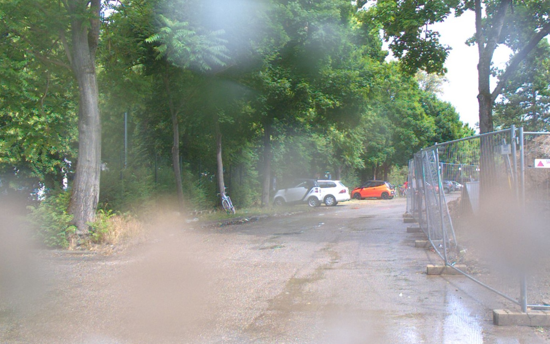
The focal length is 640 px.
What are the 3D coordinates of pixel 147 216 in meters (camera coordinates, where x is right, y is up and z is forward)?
(-3.62, -1.19, 18.28)

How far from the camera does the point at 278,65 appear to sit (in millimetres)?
29024

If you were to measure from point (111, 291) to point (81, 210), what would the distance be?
5183 millimetres

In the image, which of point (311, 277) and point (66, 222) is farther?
point (66, 222)

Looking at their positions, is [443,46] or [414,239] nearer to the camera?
[414,239]

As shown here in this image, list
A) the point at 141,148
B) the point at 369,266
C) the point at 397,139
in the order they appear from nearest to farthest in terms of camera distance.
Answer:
1. the point at 369,266
2. the point at 141,148
3. the point at 397,139

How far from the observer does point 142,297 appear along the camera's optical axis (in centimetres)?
843

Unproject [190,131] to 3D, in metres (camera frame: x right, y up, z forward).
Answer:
(-4.16, 1.89, 31.45)

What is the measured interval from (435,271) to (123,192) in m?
9.36

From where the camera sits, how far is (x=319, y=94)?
26.9 m

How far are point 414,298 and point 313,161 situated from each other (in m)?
37.1

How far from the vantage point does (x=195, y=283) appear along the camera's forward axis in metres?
9.56

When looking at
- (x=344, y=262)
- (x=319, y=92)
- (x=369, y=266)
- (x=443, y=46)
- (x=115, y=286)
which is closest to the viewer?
(x=115, y=286)

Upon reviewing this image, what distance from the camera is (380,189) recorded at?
51088 millimetres

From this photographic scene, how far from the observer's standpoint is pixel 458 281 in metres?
9.36

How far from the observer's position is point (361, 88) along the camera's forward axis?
27706 millimetres

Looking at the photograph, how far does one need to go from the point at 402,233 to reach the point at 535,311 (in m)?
9.95

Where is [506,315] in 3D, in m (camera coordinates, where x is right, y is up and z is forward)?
(2.42, -1.43, 6.63)

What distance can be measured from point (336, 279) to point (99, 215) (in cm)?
702

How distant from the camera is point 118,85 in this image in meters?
16.3

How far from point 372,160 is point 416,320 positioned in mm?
54064

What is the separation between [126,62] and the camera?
17342 mm

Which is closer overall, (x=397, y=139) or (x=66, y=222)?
(x=66, y=222)
